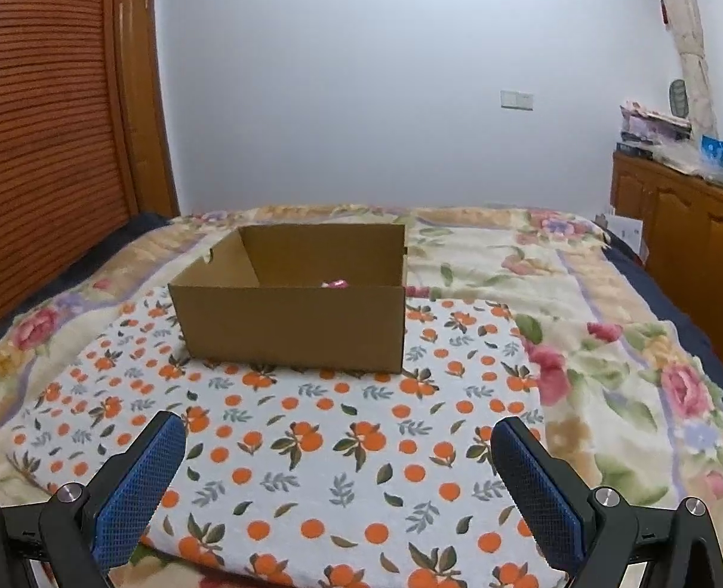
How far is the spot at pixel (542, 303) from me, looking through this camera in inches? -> About 25.3 in from the camera.
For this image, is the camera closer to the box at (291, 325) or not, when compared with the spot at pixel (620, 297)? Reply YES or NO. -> YES
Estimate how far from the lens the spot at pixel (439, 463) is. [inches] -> Depth: 13.3 in.
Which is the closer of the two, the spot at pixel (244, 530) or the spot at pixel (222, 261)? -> The spot at pixel (244, 530) is the nearer one.
